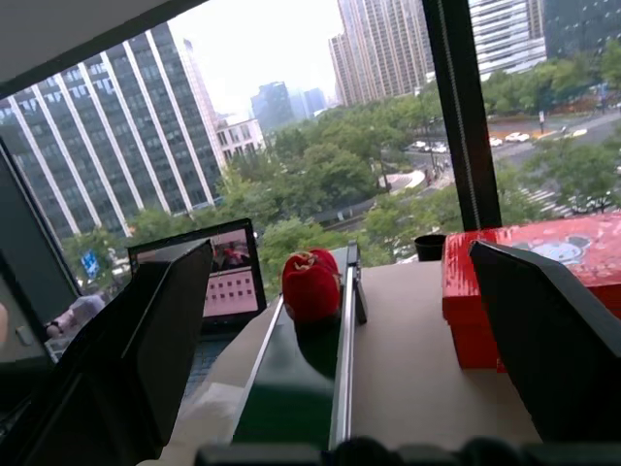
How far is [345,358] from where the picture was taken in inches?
13.60

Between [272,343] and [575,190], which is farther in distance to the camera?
[575,190]

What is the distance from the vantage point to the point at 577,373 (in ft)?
0.21

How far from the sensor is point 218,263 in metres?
0.76

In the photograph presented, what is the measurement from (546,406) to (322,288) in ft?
1.16

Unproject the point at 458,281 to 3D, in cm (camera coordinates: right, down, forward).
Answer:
(15.0, 4.7, 38.3)

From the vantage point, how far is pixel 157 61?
3.447 feet

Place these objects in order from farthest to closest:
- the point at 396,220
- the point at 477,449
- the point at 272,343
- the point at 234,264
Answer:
the point at 396,220
the point at 234,264
the point at 272,343
the point at 477,449

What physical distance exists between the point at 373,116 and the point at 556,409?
921 millimetres

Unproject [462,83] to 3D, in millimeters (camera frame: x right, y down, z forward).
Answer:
(299, -297, 741)

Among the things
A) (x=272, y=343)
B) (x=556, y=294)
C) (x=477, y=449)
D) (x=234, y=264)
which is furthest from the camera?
(x=234, y=264)

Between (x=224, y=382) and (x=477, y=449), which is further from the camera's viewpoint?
(x=224, y=382)

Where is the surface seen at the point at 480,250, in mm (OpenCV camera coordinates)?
(45, 4, 100)

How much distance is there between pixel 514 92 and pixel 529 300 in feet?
2.89

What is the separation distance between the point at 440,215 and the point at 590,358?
3.089 ft

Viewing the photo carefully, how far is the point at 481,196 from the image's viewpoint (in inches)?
31.80

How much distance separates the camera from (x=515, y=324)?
0.277 ft

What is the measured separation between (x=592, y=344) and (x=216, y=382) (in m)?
0.50

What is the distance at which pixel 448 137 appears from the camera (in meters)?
0.79

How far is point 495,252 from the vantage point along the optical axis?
0.305ft

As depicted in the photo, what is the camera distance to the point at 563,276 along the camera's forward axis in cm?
7.5

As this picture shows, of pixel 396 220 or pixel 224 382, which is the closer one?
pixel 224 382

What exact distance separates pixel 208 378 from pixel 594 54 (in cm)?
93.7
